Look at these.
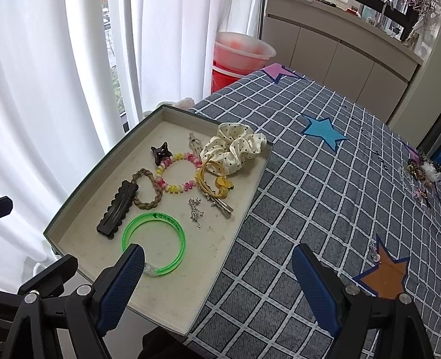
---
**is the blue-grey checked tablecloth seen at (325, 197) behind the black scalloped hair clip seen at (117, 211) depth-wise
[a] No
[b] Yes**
b

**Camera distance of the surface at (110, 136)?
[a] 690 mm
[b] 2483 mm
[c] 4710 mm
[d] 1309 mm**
a

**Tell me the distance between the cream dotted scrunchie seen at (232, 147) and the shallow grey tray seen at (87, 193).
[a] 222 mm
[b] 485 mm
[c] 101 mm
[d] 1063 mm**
a

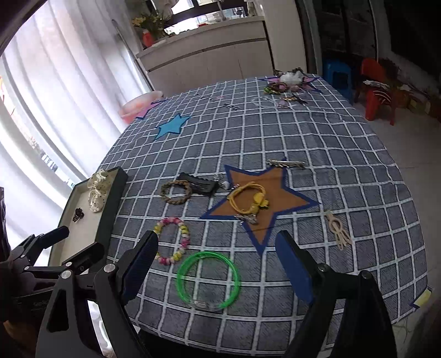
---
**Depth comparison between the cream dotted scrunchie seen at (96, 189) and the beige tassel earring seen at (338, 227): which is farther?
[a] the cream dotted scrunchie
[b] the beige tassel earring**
a

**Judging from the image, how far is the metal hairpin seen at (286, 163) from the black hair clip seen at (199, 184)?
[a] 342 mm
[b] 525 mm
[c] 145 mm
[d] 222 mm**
c

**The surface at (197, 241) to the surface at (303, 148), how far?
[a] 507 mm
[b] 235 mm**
b

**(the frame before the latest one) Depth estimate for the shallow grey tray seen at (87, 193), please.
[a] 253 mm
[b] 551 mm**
a

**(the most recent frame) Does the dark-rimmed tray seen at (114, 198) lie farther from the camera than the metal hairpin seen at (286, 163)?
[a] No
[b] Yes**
b

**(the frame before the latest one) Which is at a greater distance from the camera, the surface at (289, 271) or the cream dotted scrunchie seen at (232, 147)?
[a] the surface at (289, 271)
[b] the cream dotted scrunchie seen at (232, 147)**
b

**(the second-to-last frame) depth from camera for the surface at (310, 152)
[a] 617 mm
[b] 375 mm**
b

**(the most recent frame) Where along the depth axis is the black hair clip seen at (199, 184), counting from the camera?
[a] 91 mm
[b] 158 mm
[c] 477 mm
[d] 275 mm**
d

